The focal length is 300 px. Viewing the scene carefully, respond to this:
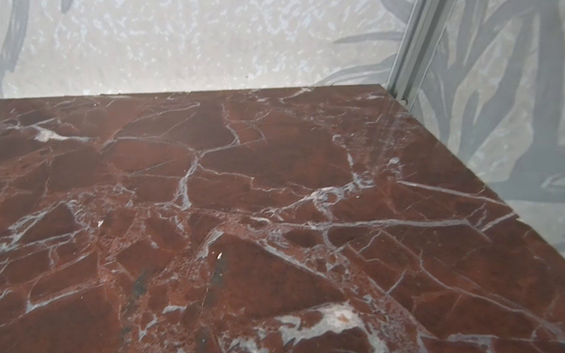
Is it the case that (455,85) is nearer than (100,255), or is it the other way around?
(100,255)

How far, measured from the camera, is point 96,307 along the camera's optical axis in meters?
0.163

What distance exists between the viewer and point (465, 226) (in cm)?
27.0

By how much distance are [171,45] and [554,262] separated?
0.449 m

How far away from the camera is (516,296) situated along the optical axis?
0.223 meters

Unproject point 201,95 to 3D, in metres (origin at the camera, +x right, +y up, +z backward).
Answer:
(-0.114, 0.103, -0.407)

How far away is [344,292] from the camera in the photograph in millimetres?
203

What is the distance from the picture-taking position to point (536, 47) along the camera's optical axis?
1.178ft

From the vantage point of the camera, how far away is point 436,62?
476mm

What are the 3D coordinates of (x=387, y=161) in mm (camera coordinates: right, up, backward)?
(99, 12, -330)

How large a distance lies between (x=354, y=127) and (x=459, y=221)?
14.8 centimetres

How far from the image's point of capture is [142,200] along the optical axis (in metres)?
0.241

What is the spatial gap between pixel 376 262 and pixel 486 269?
0.245 ft

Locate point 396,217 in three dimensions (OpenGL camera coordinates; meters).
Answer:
(0.089, -0.033, -0.267)

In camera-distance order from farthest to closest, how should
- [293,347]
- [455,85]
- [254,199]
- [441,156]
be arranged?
1. [455,85]
2. [441,156]
3. [254,199]
4. [293,347]

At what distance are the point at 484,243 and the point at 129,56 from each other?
44.8 cm

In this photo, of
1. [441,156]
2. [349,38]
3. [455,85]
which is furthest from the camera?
[349,38]

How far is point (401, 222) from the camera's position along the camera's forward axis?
26.3 centimetres

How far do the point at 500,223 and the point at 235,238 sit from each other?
0.694 ft

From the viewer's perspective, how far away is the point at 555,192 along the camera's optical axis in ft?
1.092

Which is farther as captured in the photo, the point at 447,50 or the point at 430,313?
the point at 447,50

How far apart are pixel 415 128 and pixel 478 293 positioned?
0.208m
